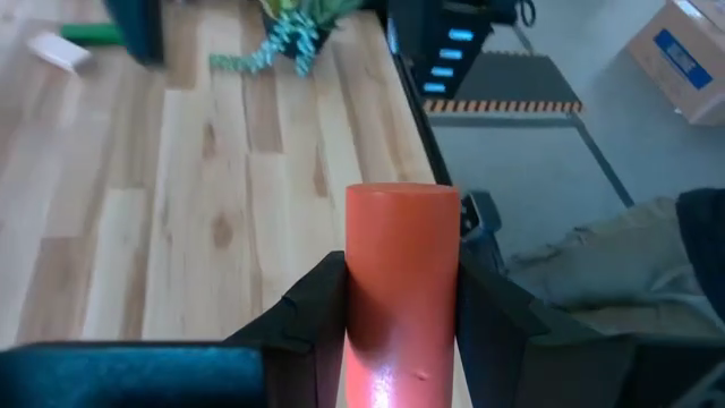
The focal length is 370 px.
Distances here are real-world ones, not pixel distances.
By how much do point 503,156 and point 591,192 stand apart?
1.525 ft

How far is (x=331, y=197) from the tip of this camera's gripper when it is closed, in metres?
0.310

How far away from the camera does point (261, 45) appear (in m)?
0.519

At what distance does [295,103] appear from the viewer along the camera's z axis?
18.69 inches

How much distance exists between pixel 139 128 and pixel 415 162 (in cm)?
32.2

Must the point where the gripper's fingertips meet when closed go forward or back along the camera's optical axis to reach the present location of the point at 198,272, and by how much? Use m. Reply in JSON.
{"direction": "forward", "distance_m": 0.231}

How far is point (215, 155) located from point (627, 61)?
289.4cm

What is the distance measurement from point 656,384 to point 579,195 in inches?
76.33

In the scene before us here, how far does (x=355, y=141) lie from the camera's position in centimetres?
46.4

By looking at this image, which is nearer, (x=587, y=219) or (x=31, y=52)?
(x=31, y=52)

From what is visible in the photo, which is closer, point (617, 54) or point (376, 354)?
point (376, 354)

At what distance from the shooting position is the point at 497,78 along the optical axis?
1.899 meters

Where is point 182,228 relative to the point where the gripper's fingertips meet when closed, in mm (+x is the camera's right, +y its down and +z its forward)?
(-189, 2, 248)

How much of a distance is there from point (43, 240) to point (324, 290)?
0.371m

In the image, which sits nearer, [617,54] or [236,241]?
[236,241]

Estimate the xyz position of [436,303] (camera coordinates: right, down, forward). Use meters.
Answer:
(0.017, 0.023, 0.087)

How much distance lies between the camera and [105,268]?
324 mm

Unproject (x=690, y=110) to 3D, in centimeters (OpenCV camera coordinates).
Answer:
(186.8, -55.5, 208.5)

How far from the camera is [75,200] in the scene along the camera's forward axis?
1.144 ft

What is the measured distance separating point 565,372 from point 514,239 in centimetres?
155.9

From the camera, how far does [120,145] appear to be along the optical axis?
1.279 feet

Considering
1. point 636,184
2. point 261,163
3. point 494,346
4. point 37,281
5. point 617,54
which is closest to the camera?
point 494,346

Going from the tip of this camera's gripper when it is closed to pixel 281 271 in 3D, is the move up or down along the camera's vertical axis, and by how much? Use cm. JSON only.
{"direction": "down", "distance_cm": 4.4}

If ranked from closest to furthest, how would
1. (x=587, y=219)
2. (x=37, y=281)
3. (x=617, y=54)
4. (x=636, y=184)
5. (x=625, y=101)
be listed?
(x=37, y=281)
(x=587, y=219)
(x=636, y=184)
(x=625, y=101)
(x=617, y=54)

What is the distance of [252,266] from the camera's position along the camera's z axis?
0.354 meters

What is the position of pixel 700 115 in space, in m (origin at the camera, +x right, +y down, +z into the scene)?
(1.890, -0.519, 2.046)

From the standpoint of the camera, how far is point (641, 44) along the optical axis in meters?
2.264
